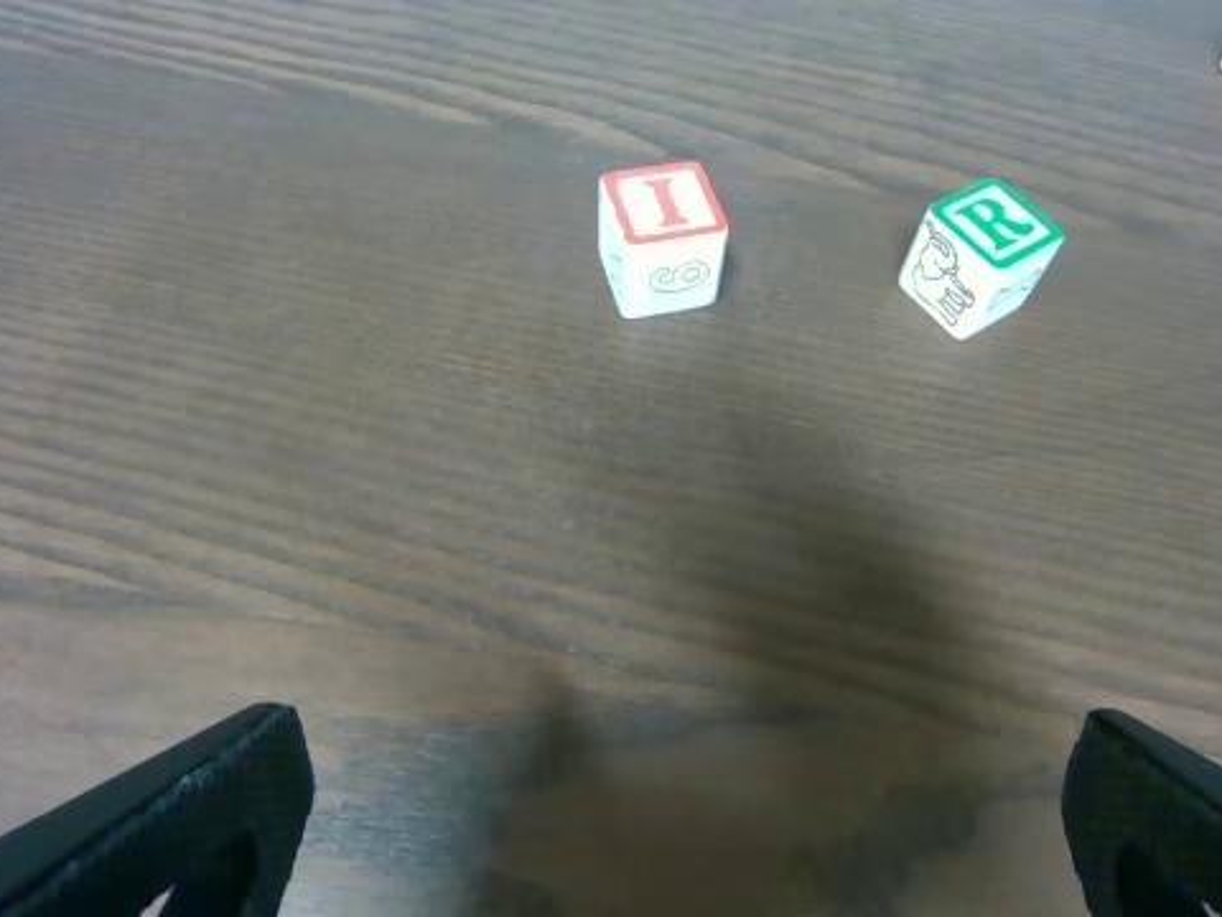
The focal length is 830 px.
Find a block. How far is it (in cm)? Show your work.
Position in the image: (665, 227)
Endpoints: (653, 167), (674, 311)
Span in pixels = √((674 − 653)² + (311 − 167)²) = 146 px
Physical span ≈ 4.0 cm
Depth = focal length × physical span / span in pixels = 830 × 4.0 / 146 = 22.7 cm
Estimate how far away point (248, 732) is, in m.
0.085
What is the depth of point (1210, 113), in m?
0.325
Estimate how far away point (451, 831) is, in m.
0.170
